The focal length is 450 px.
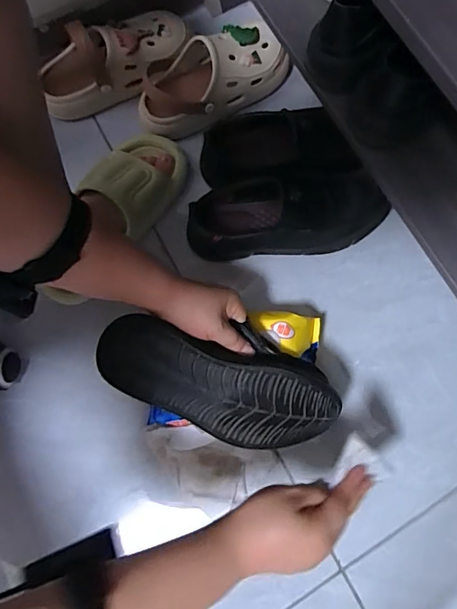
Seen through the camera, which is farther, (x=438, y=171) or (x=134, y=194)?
(x=134, y=194)

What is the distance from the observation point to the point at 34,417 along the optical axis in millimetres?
643

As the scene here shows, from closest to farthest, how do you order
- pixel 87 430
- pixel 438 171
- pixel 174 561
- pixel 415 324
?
1. pixel 174 561
2. pixel 438 171
3. pixel 415 324
4. pixel 87 430

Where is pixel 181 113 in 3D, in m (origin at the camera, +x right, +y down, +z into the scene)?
(-0.063, -0.267, 0.621)

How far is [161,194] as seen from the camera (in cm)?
62.0

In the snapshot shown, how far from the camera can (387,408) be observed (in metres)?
0.566

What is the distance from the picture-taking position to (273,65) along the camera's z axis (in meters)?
0.612

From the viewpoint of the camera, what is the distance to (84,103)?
2.205 feet

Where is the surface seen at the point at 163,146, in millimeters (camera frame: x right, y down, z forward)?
(-88, -222, 631)

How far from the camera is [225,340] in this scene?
1.664 feet

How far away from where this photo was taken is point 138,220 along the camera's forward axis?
2.025 feet

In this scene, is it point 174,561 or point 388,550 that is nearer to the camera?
point 174,561

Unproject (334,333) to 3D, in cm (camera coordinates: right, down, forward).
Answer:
(14.1, 3.6, 59.0)

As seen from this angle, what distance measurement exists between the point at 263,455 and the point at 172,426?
0.119 m

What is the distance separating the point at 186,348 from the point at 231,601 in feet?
1.028

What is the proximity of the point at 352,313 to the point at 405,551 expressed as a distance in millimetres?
285

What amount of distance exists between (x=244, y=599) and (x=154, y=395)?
10.98 inches

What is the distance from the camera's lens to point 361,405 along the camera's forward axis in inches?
22.59

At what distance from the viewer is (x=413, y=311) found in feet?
1.899

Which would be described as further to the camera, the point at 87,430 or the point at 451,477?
the point at 87,430

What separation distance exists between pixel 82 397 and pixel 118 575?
1.012 feet

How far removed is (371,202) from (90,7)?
478 mm

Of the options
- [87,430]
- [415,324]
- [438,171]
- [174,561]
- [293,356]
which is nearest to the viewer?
[174,561]
